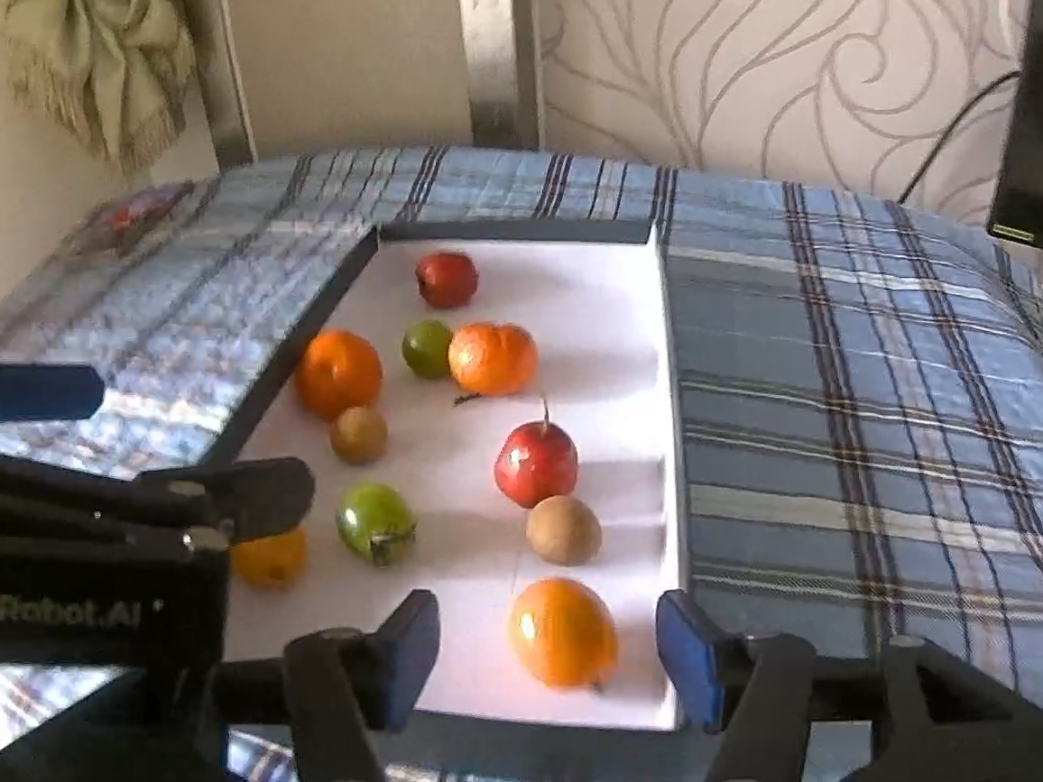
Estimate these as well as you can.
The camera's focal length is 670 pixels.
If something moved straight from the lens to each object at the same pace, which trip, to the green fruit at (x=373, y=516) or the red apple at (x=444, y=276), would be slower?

The red apple.

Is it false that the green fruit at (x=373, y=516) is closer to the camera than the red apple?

No.

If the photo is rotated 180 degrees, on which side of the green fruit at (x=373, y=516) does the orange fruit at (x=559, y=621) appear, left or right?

Left.

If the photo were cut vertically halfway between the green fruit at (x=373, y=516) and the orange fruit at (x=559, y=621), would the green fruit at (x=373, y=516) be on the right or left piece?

Left.

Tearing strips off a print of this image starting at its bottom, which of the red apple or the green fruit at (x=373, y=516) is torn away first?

The green fruit.

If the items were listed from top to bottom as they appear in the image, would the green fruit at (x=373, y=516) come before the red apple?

No.

